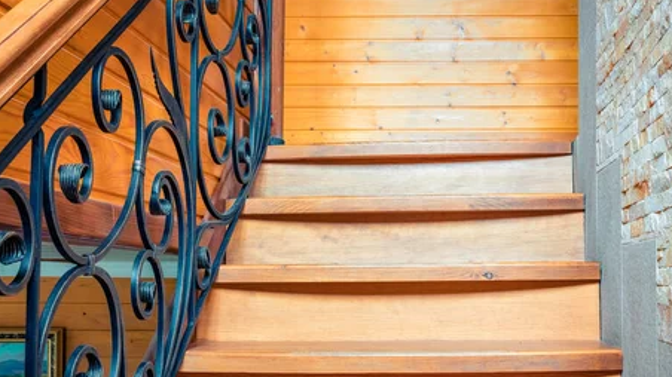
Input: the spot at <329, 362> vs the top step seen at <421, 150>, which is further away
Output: the top step seen at <421, 150>
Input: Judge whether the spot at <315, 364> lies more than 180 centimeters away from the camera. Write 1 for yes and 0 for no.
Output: 1
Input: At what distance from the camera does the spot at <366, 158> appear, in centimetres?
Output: 339 centimeters
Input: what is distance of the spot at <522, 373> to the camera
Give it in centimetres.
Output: 266 centimeters
